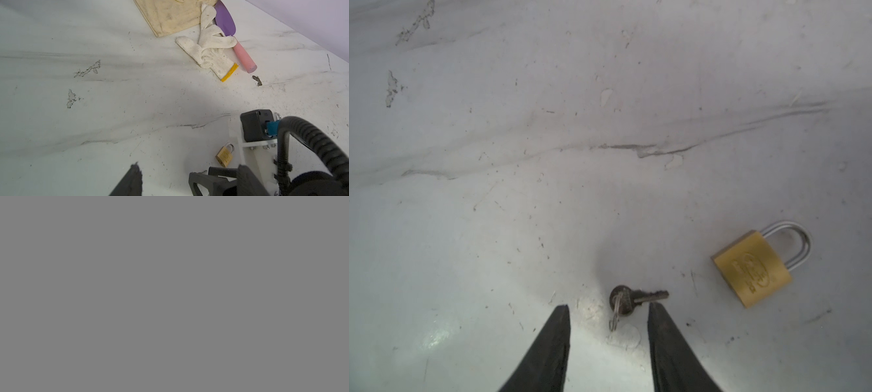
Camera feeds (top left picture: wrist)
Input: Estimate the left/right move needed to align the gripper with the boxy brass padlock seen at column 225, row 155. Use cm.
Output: right by 6.4
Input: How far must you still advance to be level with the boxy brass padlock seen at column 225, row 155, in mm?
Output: 172
